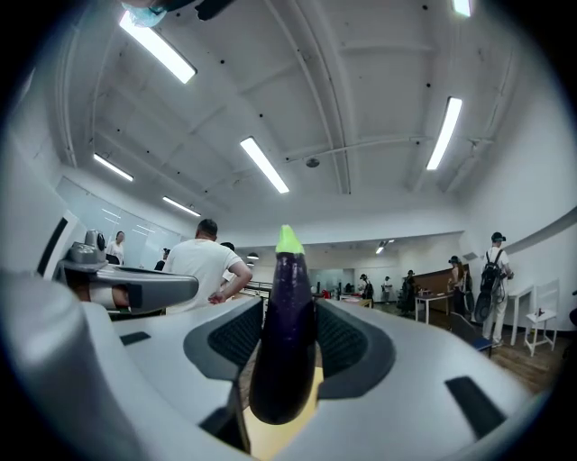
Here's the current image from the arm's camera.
Please report the distance between the lens and the surface at [366, 118]. In feet, please. Roughly is fine.
6 feet

What's the range from the camera to the surface at [201, 154]? In feet, please. Roughly is fine.
9 feet

Order the surface at [315, 206] and the surface at [201, 140] by distance to the camera: which is closest?
The surface at [201, 140]

Tell me: the surface at [417, 221] or the surface at [225, 194], which is nearer the camera?
The surface at [417, 221]

Taking depth into account, what's the distance between the surface at [315, 206] and the surface at [225, 194]? In feet, please. Roughly is fine.
10 feet

I want to know how far the surface at [415, 197] is from the camera. In feet, please. Roughly is fine.
9 feet

